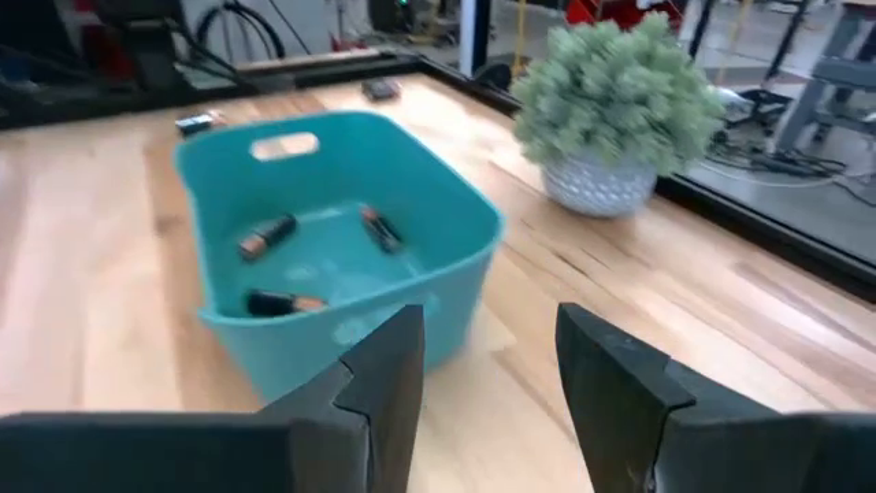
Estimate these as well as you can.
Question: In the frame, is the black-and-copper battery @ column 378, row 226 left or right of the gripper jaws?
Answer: left

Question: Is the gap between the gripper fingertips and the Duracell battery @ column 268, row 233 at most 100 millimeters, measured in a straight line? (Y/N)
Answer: N.

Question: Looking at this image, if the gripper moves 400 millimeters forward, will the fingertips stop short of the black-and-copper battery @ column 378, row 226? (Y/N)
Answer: N.

